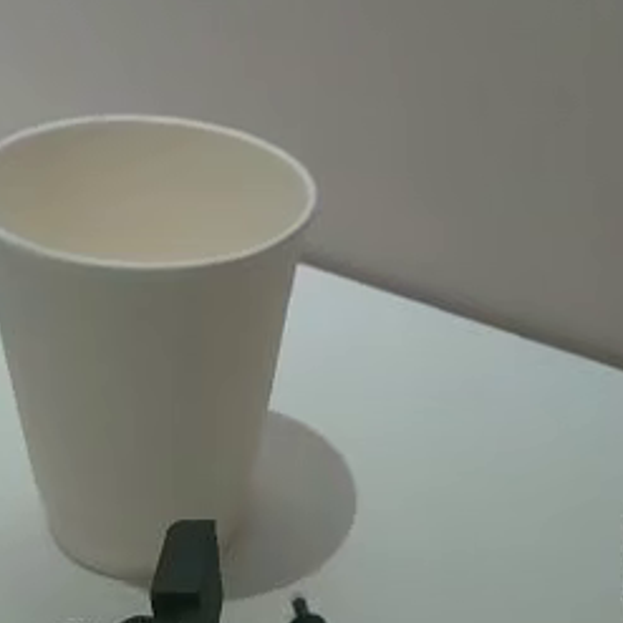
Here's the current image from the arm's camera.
Input: Let's figure out how wide the white paper cup is. Reply in plain English.
Output: That'd be about 7.4 cm.
Input: how long the white paper cup is? Reply in plain English.
Output: close to 12.8 cm
